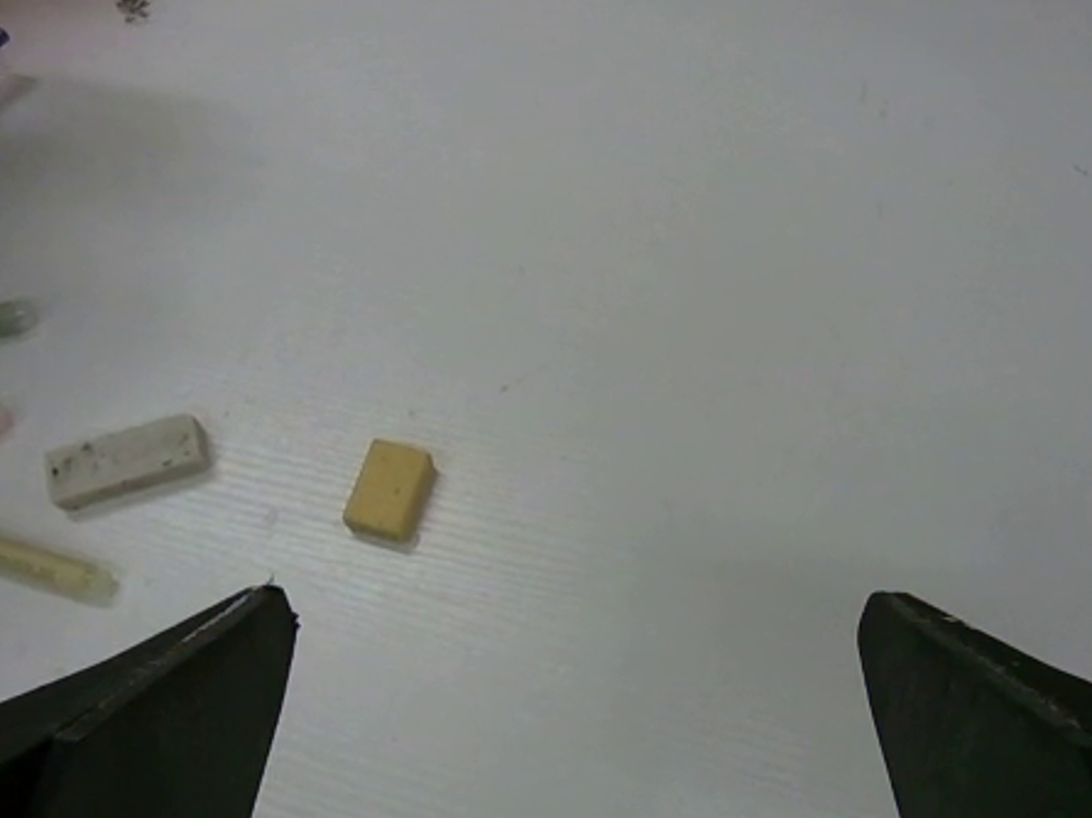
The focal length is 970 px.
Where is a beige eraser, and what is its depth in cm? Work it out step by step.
Position in the image: (395, 481)
Endpoints: (375, 537), (407, 447)
Size in pixels = √((407 − 375)² + (537 − 447)²) = 96 px
Physical size ≈ 3.4 cm
Depth = focal length × physical size / size in pixels = 970 × 3.4 / 96 = 34.4 cm
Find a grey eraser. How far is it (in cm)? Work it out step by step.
Position in the image: (113, 466)
Endpoints: (47, 485), (206, 438)
Size in pixels = √((206 − 47)² + (485 − 438)²) = 166 px
Physical size ≈ 5.8 cm
Depth = focal length × physical size / size in pixels = 970 × 5.8 / 166 = 33.9 cm
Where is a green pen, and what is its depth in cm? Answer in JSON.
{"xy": [8, 319], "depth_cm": 36.9}
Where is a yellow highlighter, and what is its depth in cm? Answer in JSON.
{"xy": [15, 559], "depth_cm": 32.9}
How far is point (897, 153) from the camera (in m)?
0.410
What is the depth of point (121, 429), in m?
0.358
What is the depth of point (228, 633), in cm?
12.6
